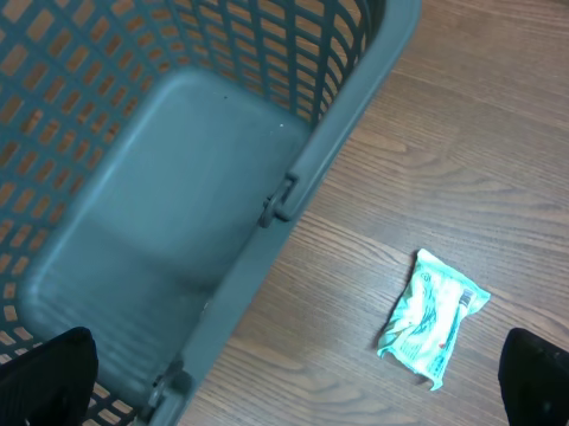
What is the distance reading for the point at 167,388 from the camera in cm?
16.8

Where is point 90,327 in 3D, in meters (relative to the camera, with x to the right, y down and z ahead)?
(-0.221, 0.131, 0.440)

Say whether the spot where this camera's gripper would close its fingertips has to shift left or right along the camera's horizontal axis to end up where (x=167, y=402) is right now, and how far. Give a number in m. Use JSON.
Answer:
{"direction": "left", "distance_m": 0.051}

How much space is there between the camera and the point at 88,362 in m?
0.094

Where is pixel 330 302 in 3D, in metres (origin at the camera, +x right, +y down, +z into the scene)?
(0.052, 0.102, 0.439)

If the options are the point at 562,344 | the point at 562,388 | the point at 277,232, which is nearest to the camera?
the point at 562,388

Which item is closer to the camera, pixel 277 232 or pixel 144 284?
pixel 277 232

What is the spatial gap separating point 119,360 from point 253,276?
332 mm

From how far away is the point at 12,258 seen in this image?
1.358 ft

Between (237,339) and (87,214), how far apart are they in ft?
0.768

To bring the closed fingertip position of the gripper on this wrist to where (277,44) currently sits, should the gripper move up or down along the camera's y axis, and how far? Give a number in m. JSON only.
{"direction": "up", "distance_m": 0.183}

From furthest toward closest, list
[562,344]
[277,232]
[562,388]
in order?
1. [562,344]
2. [277,232]
3. [562,388]

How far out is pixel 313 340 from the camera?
43.2cm

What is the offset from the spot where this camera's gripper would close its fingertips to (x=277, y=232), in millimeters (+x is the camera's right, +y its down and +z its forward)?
(-4, -25, 84)

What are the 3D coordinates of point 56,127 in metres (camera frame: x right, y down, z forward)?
(-0.226, -0.085, 0.383)

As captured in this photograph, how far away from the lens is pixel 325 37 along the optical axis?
0.290 metres

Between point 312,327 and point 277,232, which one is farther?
point 312,327

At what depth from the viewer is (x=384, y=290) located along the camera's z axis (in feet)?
1.427

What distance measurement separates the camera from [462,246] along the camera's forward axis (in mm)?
436

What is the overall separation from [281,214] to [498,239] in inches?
14.03

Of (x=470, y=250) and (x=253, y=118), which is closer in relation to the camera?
(x=470, y=250)

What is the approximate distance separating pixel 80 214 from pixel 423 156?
41.9 cm

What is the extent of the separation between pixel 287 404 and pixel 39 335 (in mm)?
286

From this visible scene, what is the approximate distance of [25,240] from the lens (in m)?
0.418

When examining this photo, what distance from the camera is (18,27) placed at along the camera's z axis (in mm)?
302

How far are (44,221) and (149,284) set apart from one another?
0.444 ft

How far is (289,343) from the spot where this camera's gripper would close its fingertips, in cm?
35.8
